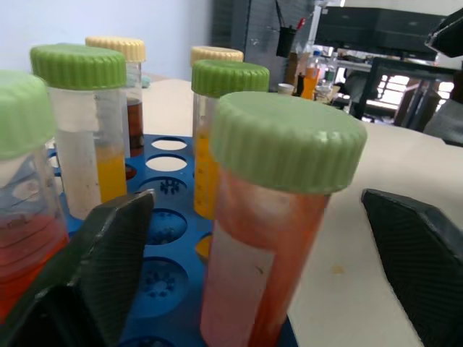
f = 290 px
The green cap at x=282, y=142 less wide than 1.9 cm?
No.

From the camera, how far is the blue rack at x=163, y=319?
The camera is 9.7 cm from the blue rack at x=163, y=319.

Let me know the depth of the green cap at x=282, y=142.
The depth is 5.8 cm.

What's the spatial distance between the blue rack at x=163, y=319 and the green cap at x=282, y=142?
They're about 7.7 cm apart.

